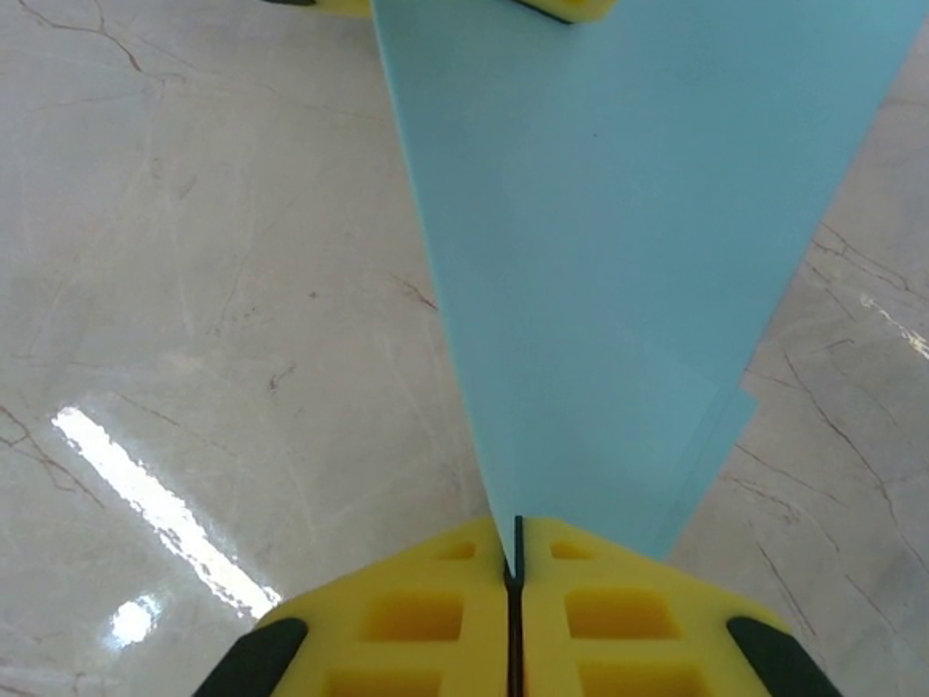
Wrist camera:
> How far does the teal paper located at (x=628, y=175) lie from the point of view of this shot? Use m.
0.117 meters
> Determine the lateral and vertical displacement of the end effector required to align it with the teal paper located at (x=628, y=175) in the gripper's own frame. Use m.
0.021 meters right, 0.044 meters up
